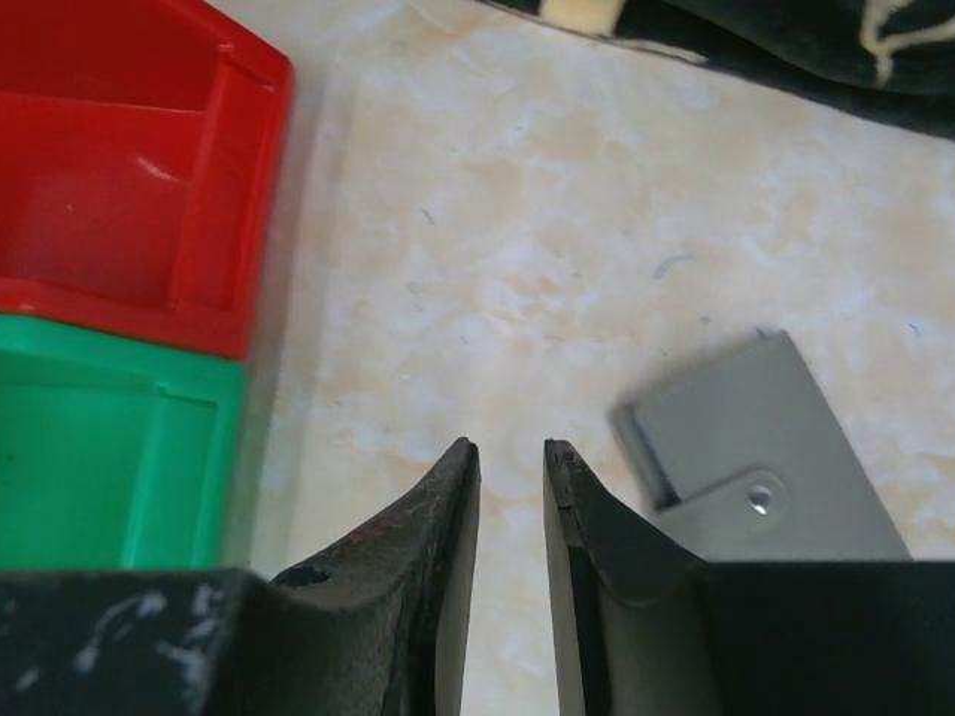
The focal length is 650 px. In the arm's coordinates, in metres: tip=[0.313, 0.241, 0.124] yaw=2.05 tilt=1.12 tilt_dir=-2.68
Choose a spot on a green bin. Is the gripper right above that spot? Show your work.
Green bin: at (109, 425)
Spot straight below the gripper: (509, 481)
Gap right in the picture ~ -0.154 m
Gap up in the picture ~ 0.020 m
Picture right, in the arm's axes = (cos(yaw), sin(yaw)) = (cos(2.05), sin(2.05)) = (-0.461, 0.887)
Picture up, in the arm's axes = (-sin(yaw), cos(yaw)) = (-0.887, -0.461)
Move = gap right * picture right + gap up * picture up = -0.154 * (-0.461, 0.887) + 0.020 * (-0.887, -0.461) = (0.053, -0.146) m
Goal = tip + move = (0.313, 0.241) + (0.053, -0.146) = (0.366, 0.095) m
Length of the move = sqrt(0.053**2 + (-0.146)**2) = 0.155 m
Lined up (within 0.02 m)? 0.155 >= 0.02, so no
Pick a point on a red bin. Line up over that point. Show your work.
Red bin: at (93, 111)
Spot straight below the gripper: (509, 481)
Gap right in the picture ~ -0.176 m
Gap up in the picture ~ 0.151 m
Picture right, in the arm's axes = (cos(yaw), sin(yaw)) = (cos(2.05), sin(2.05)) = (-0.461, 0.887)
Picture up, in the arm's axes = (-sin(yaw), cos(yaw)) = (-0.887, -0.461)
Move = gap right * picture right + gap up * picture up = -0.176 * (-0.461, 0.887) + 0.151 * (-0.887, -0.461) = (-0.053, -0.226) m
Goal = tip + move = (0.313, 0.241) + (-0.053, -0.226) = (0.260, 0.015) m
Length of the move = sqrt((-0.053)**2 + (-0.226)**2) = 0.232 m
Lined up before moving (within 0.02 m)? 0.232 >= 0.02, so no
